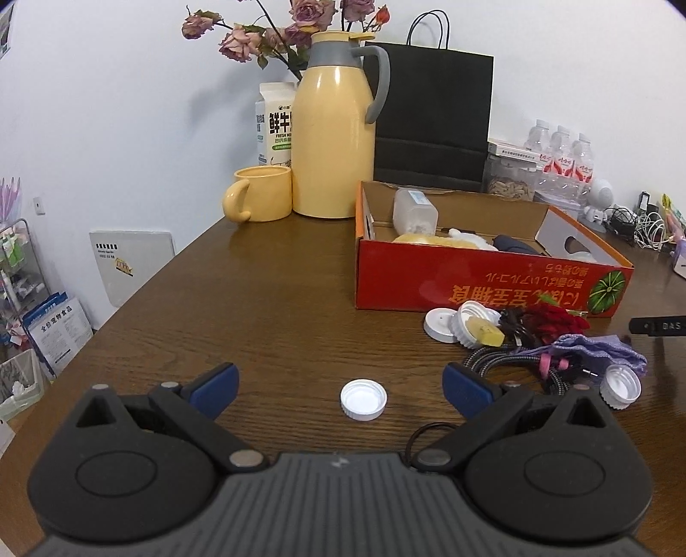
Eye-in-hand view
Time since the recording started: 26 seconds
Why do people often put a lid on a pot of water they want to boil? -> A lid keeps the heat in, so the water boils faster.
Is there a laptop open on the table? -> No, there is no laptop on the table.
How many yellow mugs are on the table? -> One mug
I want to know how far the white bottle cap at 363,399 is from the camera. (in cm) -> Depth: 19.6cm.
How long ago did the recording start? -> 26 seconds
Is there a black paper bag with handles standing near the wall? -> Yes, there is
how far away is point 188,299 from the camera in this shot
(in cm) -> Around 30.6cm.
